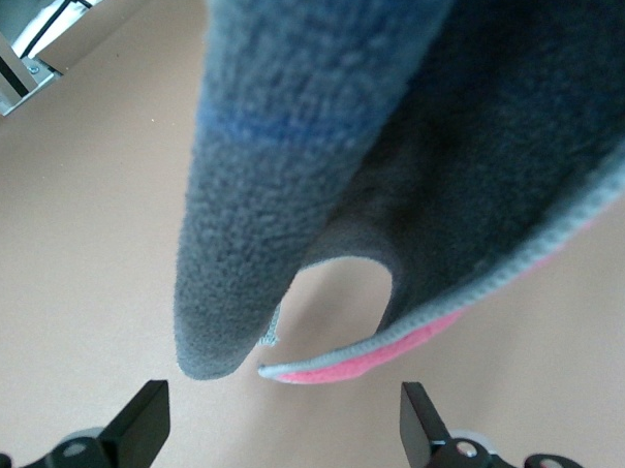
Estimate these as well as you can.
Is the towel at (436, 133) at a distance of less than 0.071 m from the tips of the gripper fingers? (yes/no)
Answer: no
